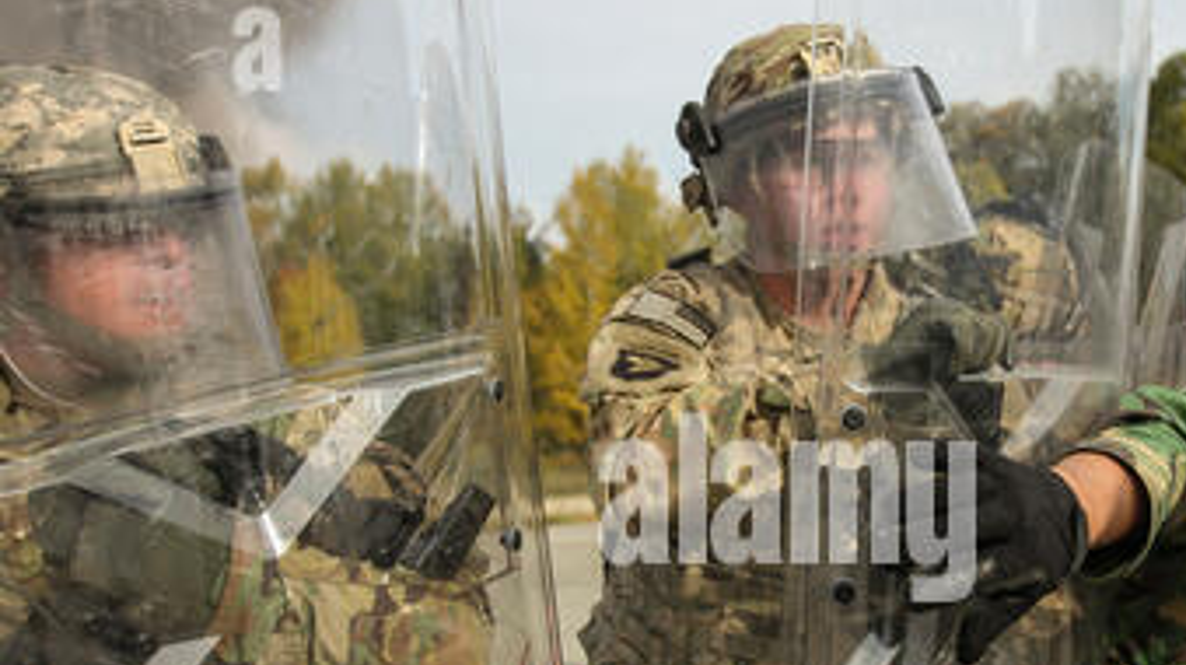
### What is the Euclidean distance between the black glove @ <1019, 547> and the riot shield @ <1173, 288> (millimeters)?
1266mm.

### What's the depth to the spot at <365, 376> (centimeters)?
176.7cm.

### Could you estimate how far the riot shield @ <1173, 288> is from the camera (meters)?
2.798m.

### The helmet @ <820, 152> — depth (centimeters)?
173.3cm.

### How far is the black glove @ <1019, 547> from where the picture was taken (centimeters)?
164.2cm.

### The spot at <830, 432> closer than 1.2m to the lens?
No.

